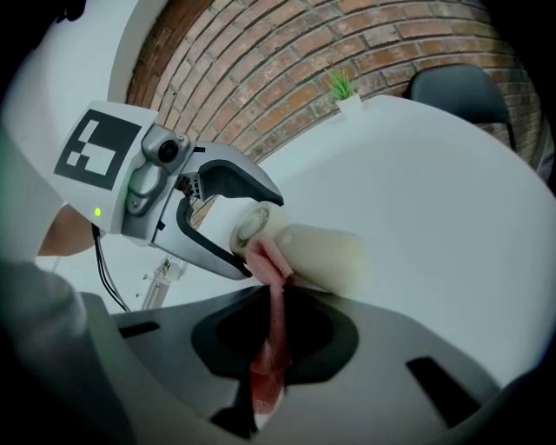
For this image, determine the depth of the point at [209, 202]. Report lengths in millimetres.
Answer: Maybe 735 millimetres.
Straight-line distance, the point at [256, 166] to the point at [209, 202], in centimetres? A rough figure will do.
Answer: That's roughly 72 centimetres.
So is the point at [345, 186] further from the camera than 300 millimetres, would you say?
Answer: No
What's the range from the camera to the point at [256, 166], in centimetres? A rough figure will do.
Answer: Close to 14 centimetres.
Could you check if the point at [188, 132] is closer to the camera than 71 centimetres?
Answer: Yes
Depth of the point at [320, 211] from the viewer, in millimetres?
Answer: It's 150 millimetres away.
